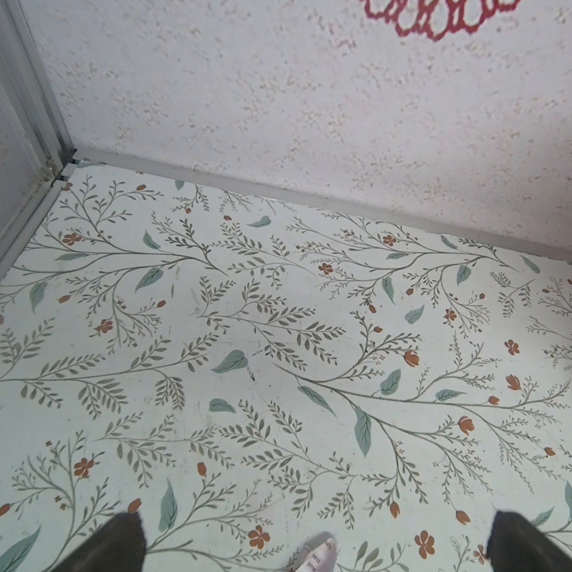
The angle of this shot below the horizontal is 52 degrees.
